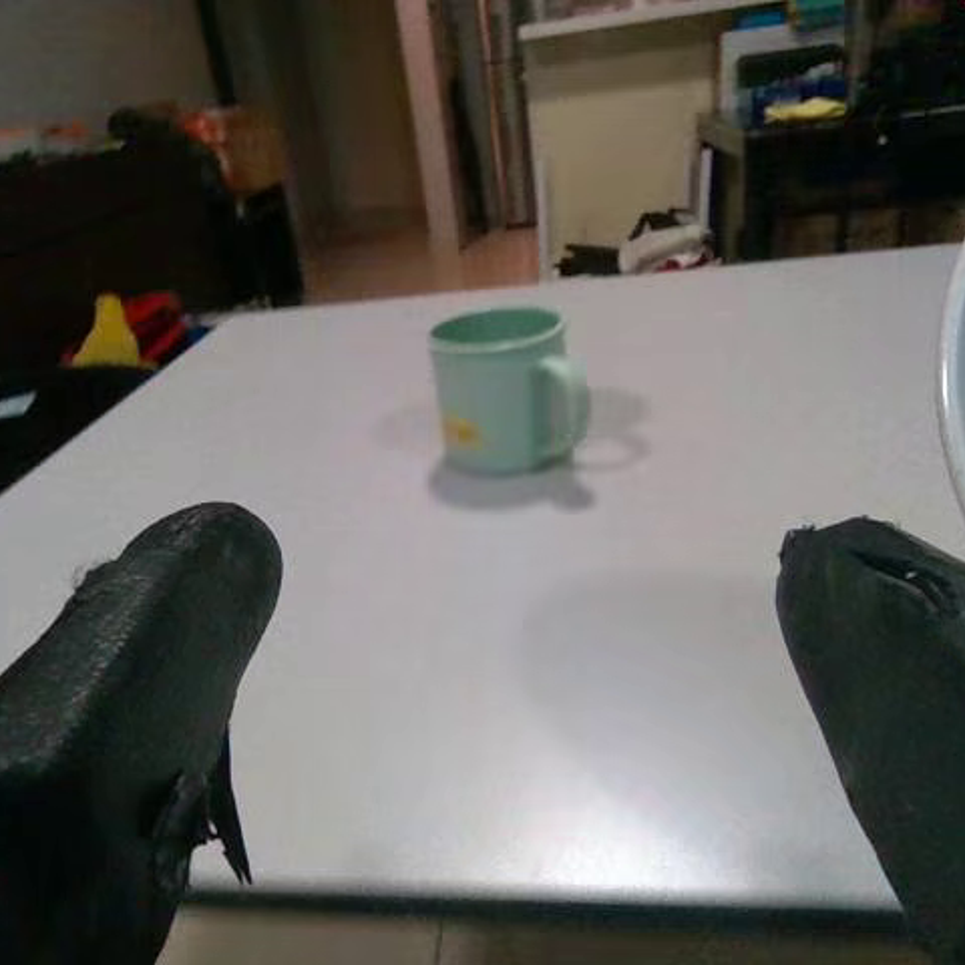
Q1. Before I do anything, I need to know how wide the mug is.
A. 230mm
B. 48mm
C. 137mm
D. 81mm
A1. D. 81mm

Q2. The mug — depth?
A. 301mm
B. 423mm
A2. B. 423mm

